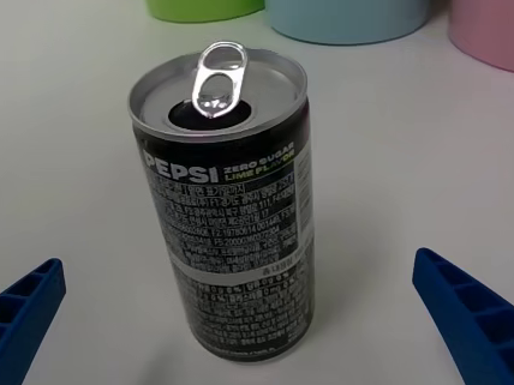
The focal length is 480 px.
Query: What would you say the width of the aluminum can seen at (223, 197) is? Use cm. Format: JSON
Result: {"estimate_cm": 4.9}
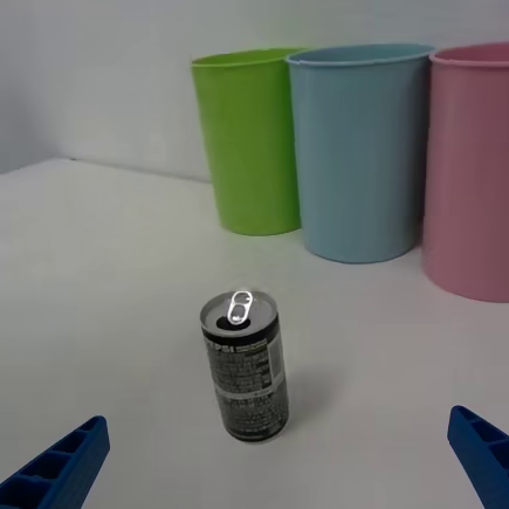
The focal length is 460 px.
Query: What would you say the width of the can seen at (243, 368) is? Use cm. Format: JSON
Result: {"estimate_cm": 5.1}
